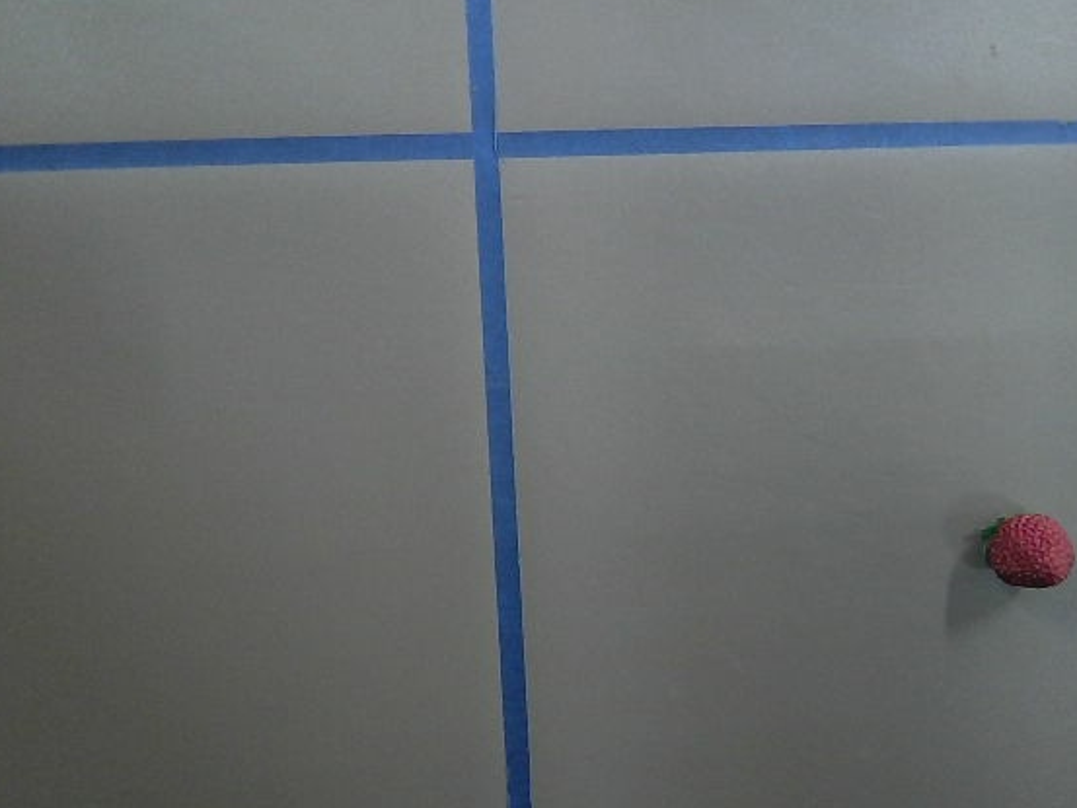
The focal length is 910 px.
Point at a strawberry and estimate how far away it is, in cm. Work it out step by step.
Pixel: (1031, 551)
Opposite edges: (1028, 514), (1028, 587)
Span in pixels = 587 - 514 = 73 px
Actual span ≈ 2.9 cm
Distance = focal length · actual span / span in pixels = 910 · 2.9 / 73 = 36.2 cm
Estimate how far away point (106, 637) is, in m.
0.352
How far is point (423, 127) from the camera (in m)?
0.347
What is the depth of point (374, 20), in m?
0.343
